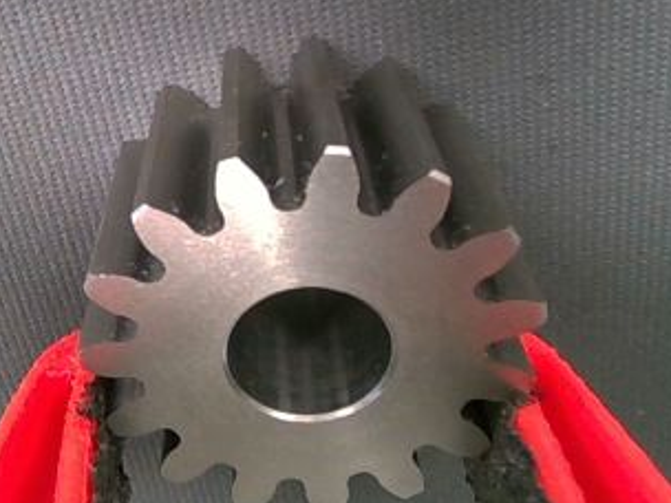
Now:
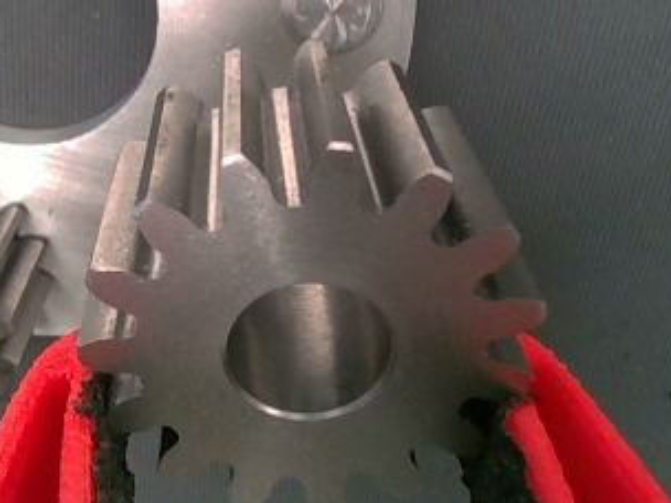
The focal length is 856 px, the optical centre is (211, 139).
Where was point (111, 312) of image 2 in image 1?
on the gripper
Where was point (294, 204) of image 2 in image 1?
moved
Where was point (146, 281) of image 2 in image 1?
moved
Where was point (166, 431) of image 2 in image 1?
on the gripper
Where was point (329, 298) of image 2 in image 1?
moved
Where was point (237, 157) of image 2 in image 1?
moved
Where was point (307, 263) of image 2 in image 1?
moved
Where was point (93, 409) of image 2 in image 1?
on the gripper
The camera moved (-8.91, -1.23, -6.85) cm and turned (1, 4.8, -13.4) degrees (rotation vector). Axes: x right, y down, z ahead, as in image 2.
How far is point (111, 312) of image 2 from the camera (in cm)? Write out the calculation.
In image 1: it moves with the camera, so can't triangulate
Depth: about 7.9 cm
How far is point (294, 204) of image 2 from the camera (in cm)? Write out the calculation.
In image 1: it moved, so can't triangulate
Depth: about 7.3 cm
